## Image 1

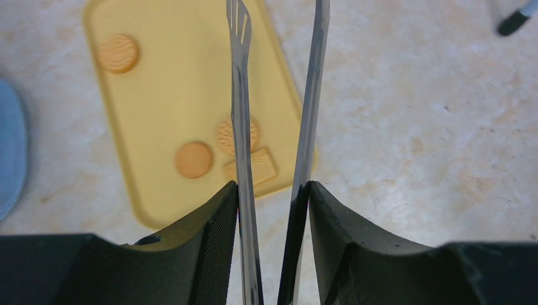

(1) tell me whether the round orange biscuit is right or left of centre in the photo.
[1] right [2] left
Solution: 2
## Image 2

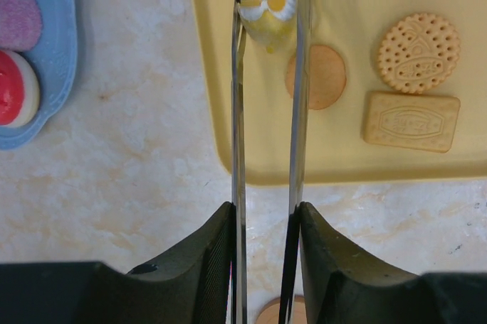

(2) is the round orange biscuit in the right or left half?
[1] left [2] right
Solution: 2
